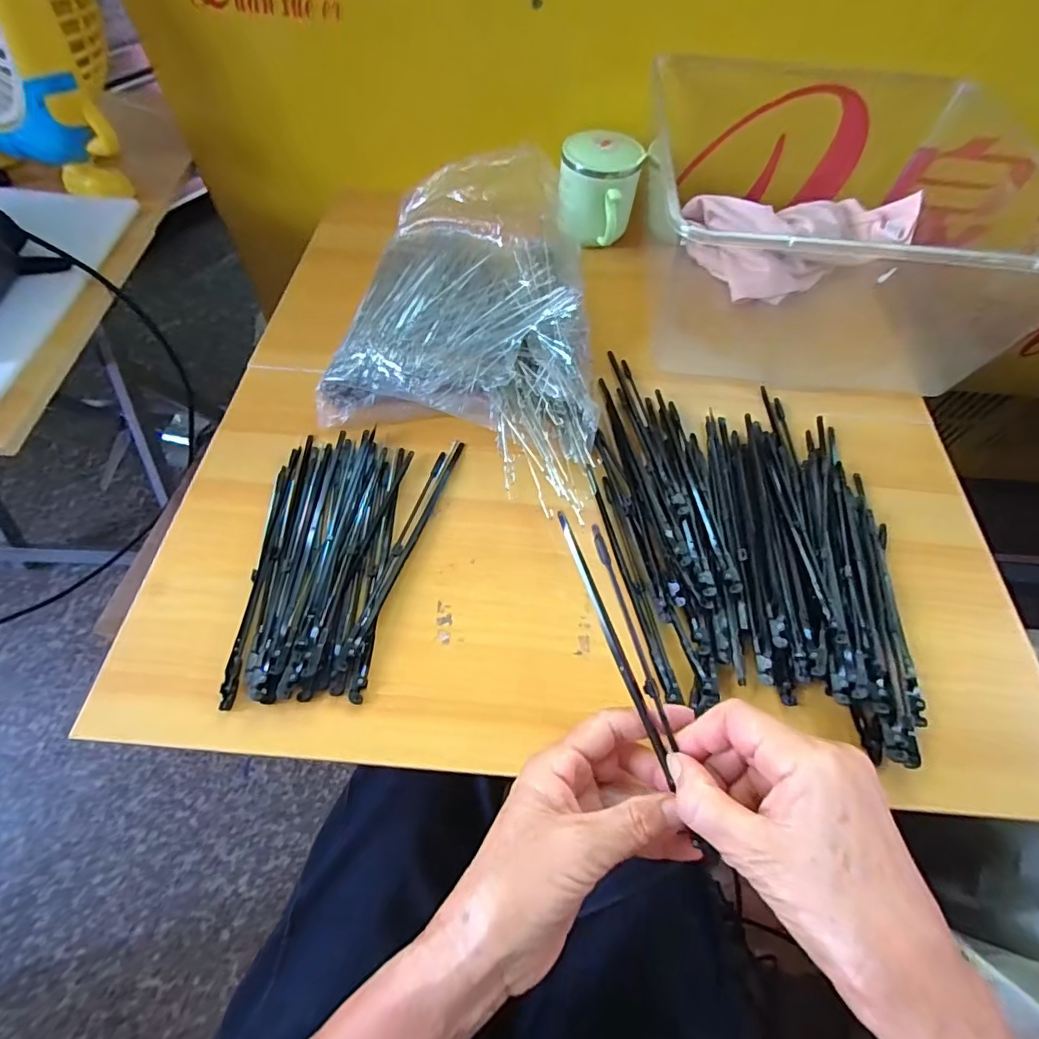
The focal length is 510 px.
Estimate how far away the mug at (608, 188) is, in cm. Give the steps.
Edge pixels: (602, 130), (602, 247)
True size: about 11.7 cm
Size in the image = 247 - 130 = 117 px
Depth = focal length * true size / size in the image = 510 * 11.7 / 117 = 51.0 cm
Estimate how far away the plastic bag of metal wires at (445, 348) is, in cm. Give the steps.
Edge pixels: (545, 156), (545, 513)
True size: about 29.5 cm
Size in the image = 513 - 156 = 357 px
Depth = focal length * true size / size in the image = 510 * 29.5 / 357 = 42.1 cm
